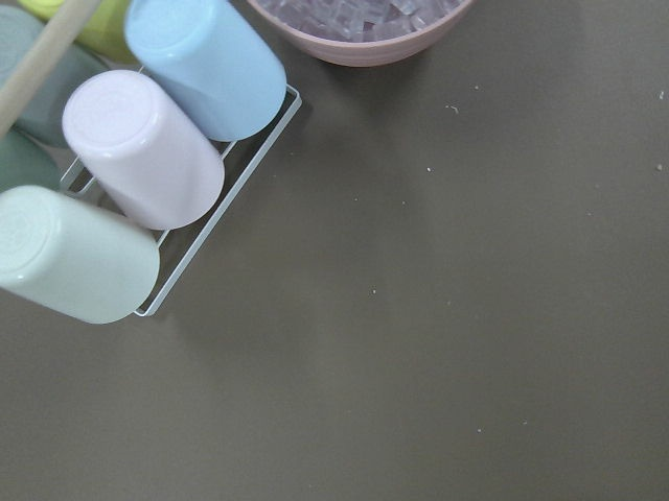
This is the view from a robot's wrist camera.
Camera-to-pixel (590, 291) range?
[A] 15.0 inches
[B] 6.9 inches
[A] 15.0 inches
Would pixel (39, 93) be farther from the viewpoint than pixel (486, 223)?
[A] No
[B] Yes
[A] No
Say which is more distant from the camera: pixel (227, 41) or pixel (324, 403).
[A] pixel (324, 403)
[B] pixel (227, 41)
[A] pixel (324, 403)
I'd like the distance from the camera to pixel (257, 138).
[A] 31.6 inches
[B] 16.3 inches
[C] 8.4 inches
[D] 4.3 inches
[B] 16.3 inches
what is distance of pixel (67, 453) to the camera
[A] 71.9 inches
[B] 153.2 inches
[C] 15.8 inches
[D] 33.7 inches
[C] 15.8 inches
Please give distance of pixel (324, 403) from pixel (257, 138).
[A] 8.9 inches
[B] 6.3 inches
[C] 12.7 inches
[A] 8.9 inches
